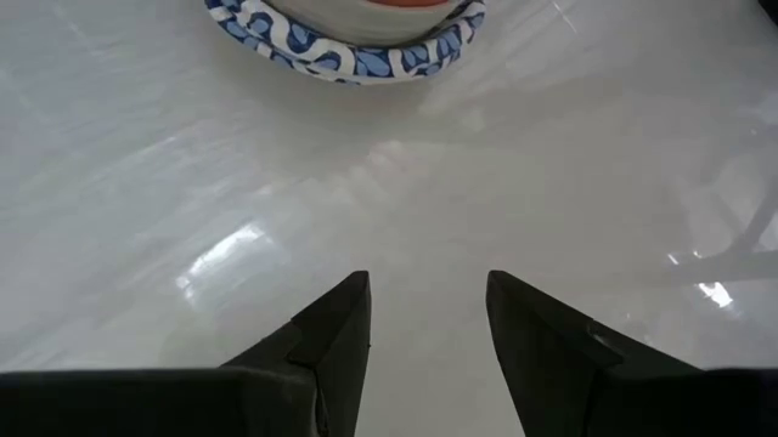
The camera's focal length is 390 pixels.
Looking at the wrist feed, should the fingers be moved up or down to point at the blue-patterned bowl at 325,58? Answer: Up, in the camera frame.
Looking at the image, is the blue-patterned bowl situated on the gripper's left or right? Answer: Confirmed: left.
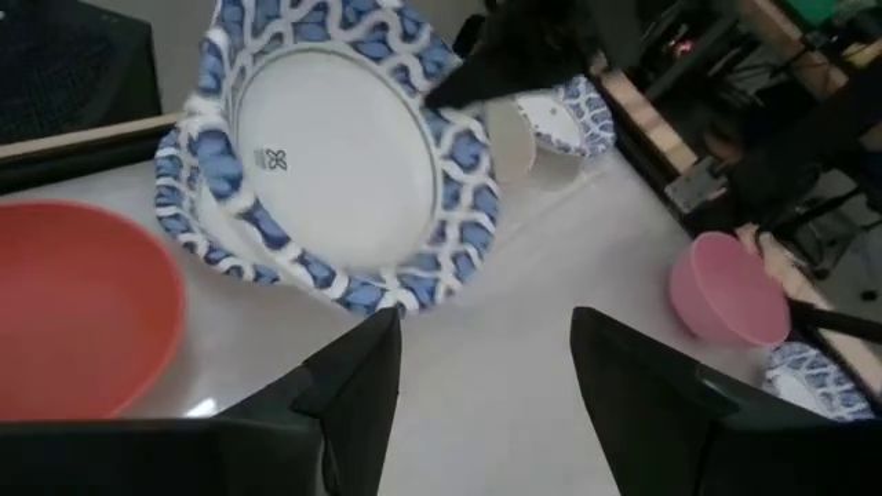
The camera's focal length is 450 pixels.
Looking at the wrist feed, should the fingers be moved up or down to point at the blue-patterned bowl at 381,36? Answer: Up, in the camera frame.
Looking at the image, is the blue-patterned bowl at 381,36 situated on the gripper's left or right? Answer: Confirmed: left.
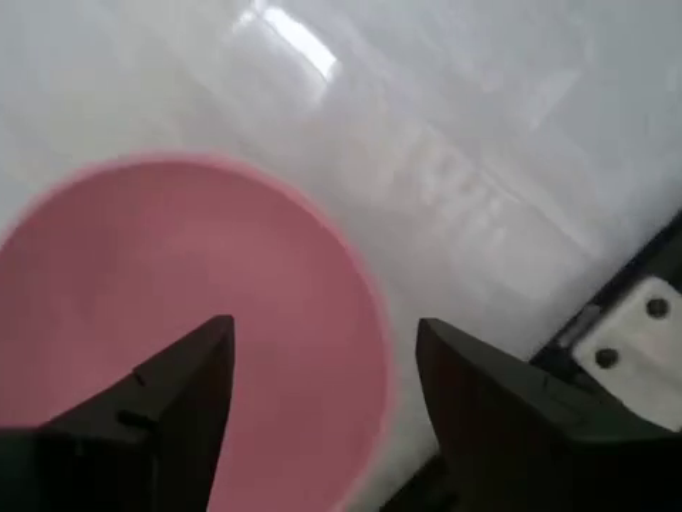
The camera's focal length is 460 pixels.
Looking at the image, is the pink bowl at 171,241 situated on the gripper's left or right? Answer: Confirmed: left.
